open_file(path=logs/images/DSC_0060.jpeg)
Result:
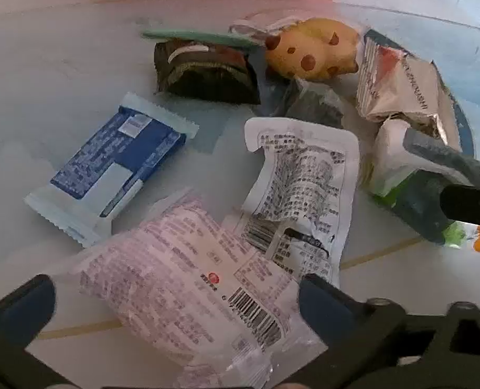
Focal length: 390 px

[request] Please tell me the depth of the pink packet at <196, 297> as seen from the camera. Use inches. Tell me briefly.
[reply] 5.3 inches or so.
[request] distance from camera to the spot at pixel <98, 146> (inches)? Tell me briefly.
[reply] 7.8 inches from the camera.
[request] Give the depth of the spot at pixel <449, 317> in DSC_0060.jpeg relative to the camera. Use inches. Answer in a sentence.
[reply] The camera is 3.4 inches from the spot at pixel <449, 317> in DSC_0060.jpeg.
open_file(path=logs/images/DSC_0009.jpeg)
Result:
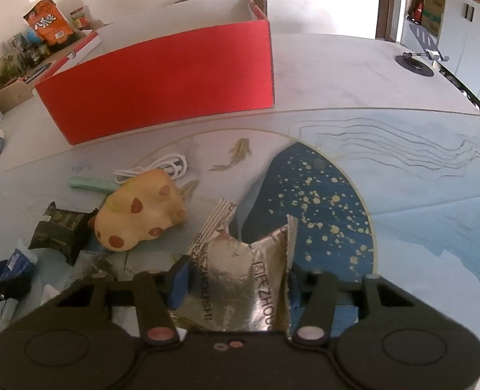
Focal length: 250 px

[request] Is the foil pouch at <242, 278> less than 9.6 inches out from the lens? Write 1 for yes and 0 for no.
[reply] 1
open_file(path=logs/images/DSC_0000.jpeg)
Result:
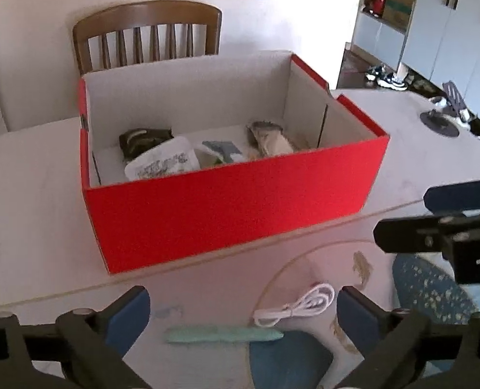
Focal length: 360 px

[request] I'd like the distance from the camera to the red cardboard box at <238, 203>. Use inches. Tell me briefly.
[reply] Somewhere near 11.7 inches.
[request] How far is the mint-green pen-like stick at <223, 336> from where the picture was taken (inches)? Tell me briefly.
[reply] Roughly 10.5 inches.
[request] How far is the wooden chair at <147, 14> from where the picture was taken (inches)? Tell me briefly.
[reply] Depth: 37.4 inches.
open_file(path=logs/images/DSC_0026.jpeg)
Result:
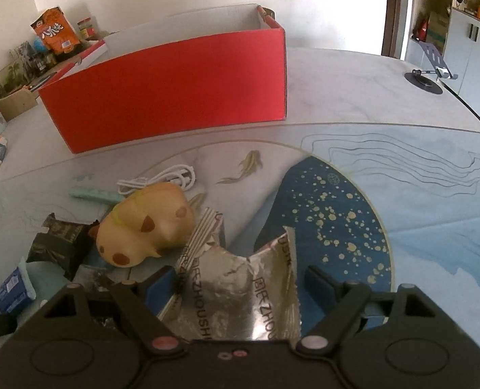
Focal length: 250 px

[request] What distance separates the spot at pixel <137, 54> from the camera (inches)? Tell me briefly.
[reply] Close to 7.6 inches.
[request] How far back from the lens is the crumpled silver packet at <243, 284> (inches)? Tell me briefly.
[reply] Approximately 4.4 inches.
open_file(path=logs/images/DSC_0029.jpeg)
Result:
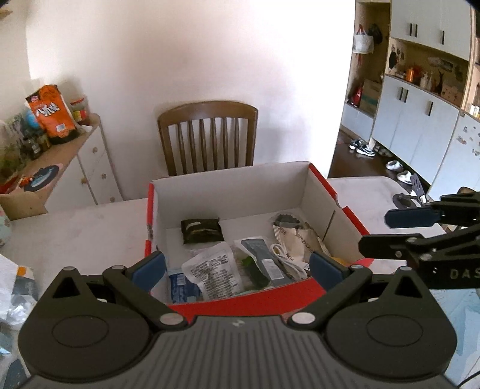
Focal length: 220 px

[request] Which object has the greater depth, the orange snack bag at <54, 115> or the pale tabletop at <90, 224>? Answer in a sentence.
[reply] The orange snack bag is the farther one.
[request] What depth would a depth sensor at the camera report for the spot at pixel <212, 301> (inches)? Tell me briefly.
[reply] Roughly 7.4 inches from the viewpoint.
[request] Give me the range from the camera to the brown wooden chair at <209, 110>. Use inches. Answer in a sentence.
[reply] It's roughly 36.9 inches from the lens.
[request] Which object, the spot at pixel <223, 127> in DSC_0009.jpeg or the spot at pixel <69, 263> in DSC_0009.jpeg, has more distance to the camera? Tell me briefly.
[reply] the spot at pixel <223, 127> in DSC_0009.jpeg
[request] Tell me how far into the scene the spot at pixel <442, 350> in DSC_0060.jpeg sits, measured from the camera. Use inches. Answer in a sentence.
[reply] It's roughly 2.8 inches from the lens.
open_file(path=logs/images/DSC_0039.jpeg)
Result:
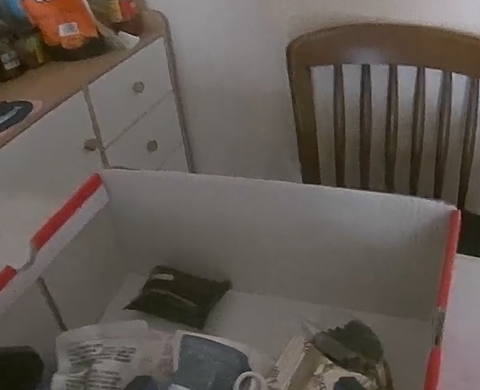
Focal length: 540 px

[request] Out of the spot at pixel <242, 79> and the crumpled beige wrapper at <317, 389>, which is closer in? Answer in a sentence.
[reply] The crumpled beige wrapper at <317, 389> is in front.
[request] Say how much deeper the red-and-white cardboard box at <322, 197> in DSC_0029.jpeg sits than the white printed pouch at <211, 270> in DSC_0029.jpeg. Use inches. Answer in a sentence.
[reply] Depth difference is 3.2 inches.
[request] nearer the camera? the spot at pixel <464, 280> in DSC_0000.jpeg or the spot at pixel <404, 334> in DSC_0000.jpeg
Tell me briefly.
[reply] The spot at pixel <404, 334> in DSC_0000.jpeg, it seems.
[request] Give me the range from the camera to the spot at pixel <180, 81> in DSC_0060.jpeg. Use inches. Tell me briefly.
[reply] About 9.1 inches.
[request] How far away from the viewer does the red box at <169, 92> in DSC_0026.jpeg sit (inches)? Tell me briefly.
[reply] About 9.1 inches.
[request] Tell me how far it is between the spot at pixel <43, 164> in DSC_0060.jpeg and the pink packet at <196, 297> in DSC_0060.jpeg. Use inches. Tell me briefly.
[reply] Best guess: 4.9 inches.
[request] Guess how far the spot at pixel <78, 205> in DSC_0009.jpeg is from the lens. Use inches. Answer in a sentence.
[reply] The spot at pixel <78, 205> in DSC_0009.jpeg sits about 8.8 inches away.
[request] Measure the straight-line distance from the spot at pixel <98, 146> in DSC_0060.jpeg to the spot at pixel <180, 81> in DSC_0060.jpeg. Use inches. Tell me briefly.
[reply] approx 2.7 inches
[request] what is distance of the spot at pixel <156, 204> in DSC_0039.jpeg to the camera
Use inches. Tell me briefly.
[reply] Roughly 16.2 inches from the viewpoint.
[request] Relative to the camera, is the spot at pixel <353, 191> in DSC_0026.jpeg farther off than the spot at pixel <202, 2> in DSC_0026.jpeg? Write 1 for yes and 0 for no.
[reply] 0
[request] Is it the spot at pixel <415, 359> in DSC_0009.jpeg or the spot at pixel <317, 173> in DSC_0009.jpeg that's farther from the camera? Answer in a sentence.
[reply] My answer is the spot at pixel <317, 173> in DSC_0009.jpeg.
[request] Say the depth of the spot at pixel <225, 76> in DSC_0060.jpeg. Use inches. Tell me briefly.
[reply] 9.4 inches.
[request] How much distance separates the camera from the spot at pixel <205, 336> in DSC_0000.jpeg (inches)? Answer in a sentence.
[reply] It's about 10.5 inches away.
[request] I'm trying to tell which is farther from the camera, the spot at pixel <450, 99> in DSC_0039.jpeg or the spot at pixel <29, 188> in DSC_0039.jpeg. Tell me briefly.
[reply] The spot at pixel <450, 99> in DSC_0039.jpeg, by depth.
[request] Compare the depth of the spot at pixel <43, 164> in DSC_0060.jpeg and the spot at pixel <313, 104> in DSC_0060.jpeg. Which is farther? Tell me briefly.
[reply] Farther: the spot at pixel <313, 104> in DSC_0060.jpeg
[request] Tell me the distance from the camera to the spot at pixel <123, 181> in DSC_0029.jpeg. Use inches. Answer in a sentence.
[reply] It's 42.7 inches away.
